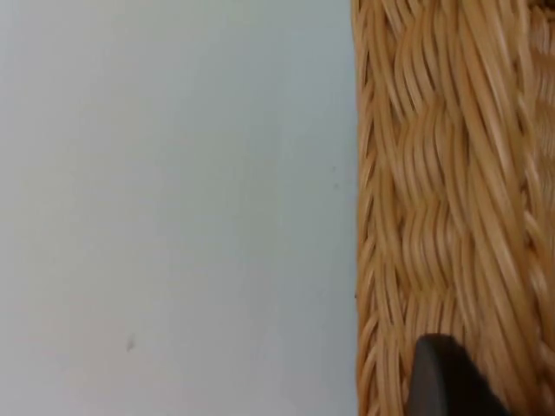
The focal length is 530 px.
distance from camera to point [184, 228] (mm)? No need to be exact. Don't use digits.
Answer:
two hundred fifty-nine millimetres
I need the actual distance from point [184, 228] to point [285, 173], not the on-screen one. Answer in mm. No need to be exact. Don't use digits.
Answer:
seventy-one millimetres
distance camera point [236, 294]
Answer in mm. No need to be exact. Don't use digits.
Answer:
two hundred seventy-one millimetres
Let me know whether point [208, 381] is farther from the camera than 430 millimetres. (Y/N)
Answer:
N
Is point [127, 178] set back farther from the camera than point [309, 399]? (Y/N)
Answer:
N
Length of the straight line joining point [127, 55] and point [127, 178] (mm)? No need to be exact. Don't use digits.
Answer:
fifty-nine millimetres
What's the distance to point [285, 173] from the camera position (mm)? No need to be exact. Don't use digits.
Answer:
three hundred millimetres
